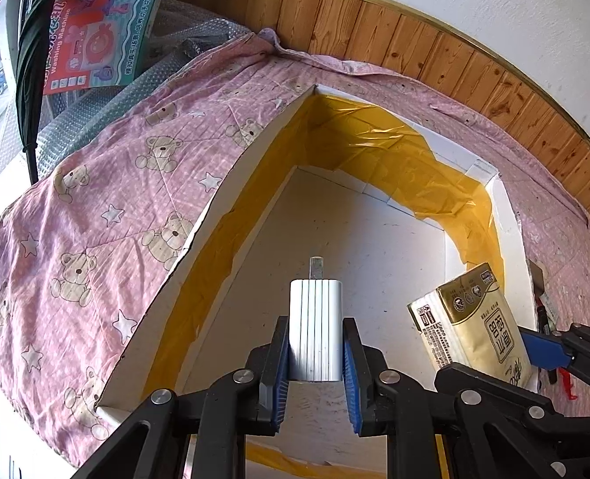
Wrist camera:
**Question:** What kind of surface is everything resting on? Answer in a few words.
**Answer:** A pink cloth with teddy bears and stars

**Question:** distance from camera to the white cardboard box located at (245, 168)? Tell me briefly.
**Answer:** I'd say 7.2 inches.

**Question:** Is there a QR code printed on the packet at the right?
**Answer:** Yes, the packet has a QR code on it.

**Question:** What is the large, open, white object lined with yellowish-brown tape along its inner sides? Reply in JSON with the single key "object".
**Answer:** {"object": "cardboard box"}

